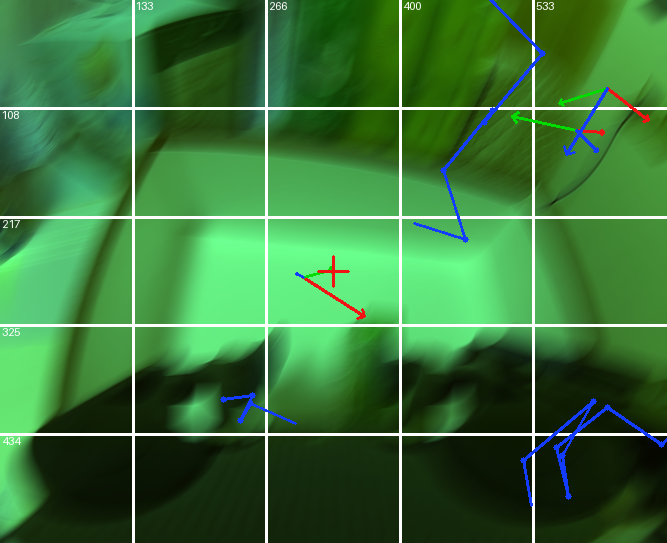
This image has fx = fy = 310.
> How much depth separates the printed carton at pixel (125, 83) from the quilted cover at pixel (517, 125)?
Around 11.5 in
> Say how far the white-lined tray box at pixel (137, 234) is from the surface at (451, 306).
Around 11.6 in
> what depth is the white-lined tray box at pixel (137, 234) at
Around 7.6 in
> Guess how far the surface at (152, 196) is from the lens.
Around 8.3 in
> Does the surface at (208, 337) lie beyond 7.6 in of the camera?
Yes
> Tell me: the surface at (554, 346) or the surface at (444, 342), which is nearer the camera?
The surface at (554, 346)
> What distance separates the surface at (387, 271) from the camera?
Around 12.3 in
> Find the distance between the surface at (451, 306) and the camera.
Around 11.9 in
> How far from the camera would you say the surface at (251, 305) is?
Around 10.5 in
